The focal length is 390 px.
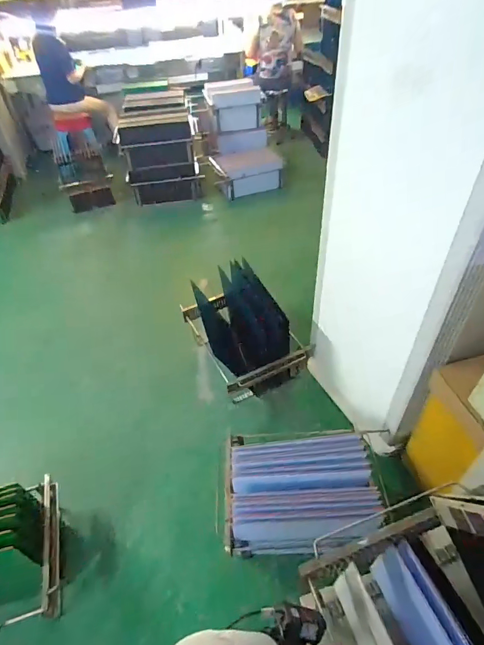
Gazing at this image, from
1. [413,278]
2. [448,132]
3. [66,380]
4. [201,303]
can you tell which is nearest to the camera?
[448,132]

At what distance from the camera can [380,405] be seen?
4.720 feet

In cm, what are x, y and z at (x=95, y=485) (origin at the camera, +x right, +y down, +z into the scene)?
(-79.4, 88.2, 209.2)

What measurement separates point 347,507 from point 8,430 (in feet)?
5.840

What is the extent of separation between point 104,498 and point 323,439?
1.434 metres

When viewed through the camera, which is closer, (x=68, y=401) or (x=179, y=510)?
(x=179, y=510)

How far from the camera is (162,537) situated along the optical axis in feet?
4.745

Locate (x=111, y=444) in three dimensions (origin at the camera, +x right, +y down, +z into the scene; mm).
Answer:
(-760, 714, 2251)

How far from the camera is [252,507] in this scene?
122.6 cm

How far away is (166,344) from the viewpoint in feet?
9.072

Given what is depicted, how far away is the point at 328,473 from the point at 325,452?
6.3 centimetres

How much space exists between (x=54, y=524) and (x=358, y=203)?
4.653 feet

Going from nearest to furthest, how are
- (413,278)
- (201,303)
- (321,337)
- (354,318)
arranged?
(413,278), (354,318), (321,337), (201,303)

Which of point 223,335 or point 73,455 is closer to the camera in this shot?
point 223,335

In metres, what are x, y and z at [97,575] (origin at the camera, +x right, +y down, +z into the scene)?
(-0.510, 0.896, 1.367)

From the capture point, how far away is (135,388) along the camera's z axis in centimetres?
250.7

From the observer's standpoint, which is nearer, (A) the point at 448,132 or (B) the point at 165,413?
(A) the point at 448,132

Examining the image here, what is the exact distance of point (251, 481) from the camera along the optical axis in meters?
1.253

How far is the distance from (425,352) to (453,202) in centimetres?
44.9

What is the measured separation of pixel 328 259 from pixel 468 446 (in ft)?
2.467

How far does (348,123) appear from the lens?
3.646 ft

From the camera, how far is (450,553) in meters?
0.712

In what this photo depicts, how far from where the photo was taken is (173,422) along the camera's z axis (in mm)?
2463
